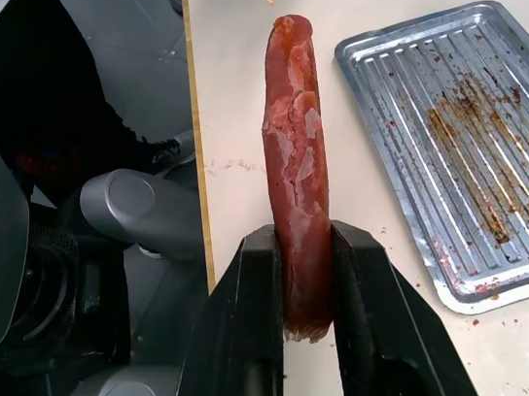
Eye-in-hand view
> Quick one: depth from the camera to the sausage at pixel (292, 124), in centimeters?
9 centimeters.
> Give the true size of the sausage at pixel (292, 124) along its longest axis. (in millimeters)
88 millimeters.
